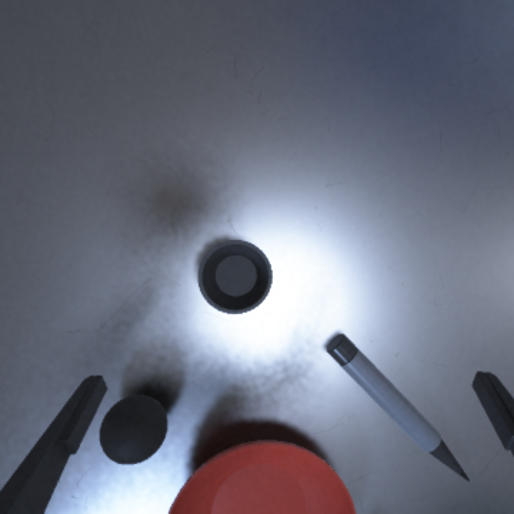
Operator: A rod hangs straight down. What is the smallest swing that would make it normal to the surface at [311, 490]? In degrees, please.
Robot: Approx. 32 deg
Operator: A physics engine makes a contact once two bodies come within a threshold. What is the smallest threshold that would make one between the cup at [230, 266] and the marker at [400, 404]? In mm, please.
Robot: Approx. 62 mm
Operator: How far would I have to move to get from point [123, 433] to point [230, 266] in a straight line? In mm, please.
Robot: Approx. 119 mm
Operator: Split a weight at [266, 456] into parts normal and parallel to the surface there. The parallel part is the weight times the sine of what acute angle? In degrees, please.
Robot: Approx. 34 deg
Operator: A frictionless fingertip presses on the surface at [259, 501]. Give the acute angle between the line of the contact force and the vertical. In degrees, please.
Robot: Approx. 0 deg
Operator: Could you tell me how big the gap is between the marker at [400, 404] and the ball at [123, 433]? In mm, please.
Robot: Approx. 114 mm
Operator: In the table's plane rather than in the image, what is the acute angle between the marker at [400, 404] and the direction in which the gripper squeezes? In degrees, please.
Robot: Approx. 47 deg
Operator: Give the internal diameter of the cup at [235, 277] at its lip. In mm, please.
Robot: Approx. 41 mm
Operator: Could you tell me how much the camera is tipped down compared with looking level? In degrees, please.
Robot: Approx. 87 deg
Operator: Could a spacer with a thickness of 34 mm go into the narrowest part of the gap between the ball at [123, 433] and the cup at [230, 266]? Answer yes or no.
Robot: Yes
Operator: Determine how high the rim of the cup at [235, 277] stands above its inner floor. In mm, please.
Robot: Approx. 34 mm
